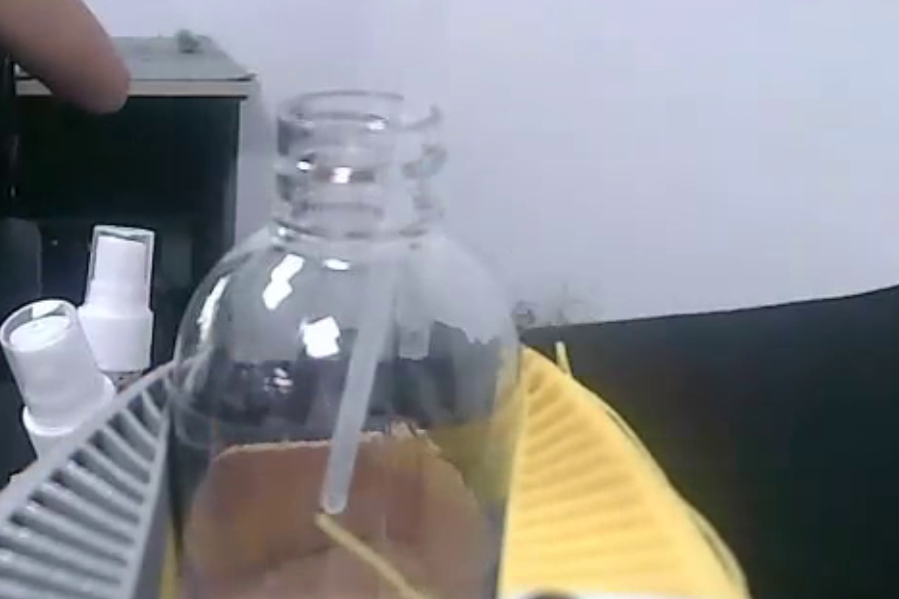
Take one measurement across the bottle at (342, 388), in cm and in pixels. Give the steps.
True size ≈ 4.2 cm
Opposite edges: (168, 388), (514, 388)
Size in the image = 514 - 168 = 346 px
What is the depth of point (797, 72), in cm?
79.8
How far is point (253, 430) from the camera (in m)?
0.098
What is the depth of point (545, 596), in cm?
7.7
